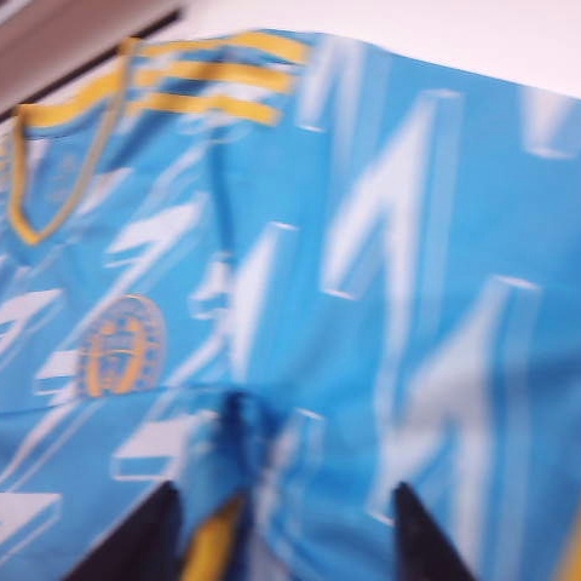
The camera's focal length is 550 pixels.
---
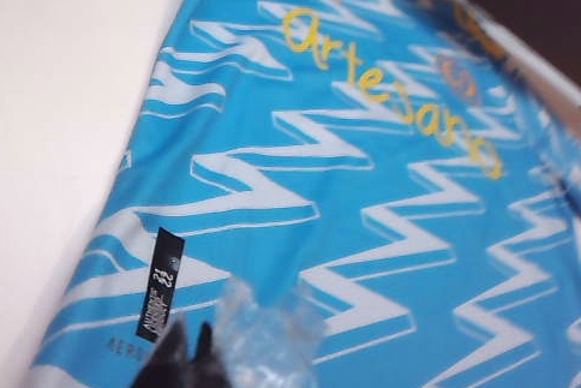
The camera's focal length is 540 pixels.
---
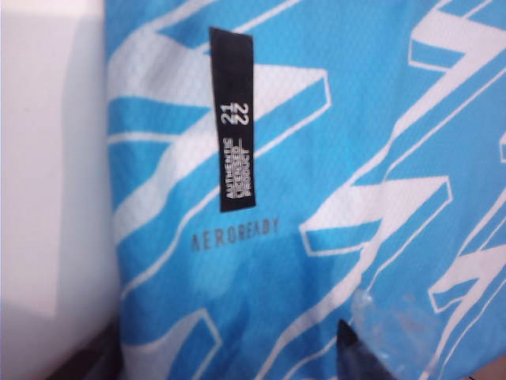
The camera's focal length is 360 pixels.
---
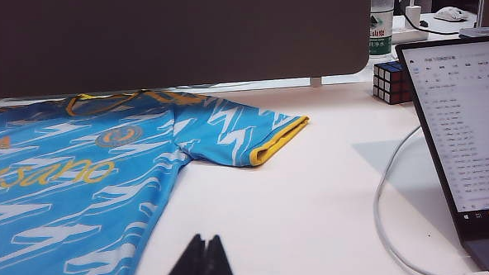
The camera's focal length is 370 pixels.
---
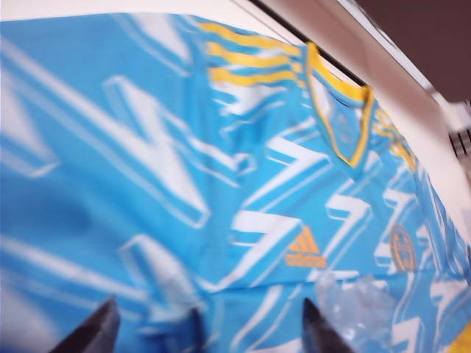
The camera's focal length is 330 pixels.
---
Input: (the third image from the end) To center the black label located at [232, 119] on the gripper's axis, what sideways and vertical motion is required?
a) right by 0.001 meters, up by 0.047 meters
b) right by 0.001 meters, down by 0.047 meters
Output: a)
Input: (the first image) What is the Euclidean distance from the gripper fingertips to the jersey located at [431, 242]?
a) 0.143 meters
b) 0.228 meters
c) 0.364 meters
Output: a)
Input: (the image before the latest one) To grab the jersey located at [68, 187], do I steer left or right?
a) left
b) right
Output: a)
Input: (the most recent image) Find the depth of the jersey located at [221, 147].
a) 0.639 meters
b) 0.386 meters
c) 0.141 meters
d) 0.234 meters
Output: d)
